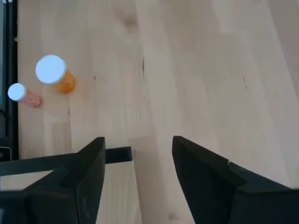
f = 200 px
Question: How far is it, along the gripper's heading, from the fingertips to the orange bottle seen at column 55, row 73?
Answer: 7.9 in

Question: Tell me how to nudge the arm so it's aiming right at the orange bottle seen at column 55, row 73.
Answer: left by 4.3 in, then up by 0.1 in

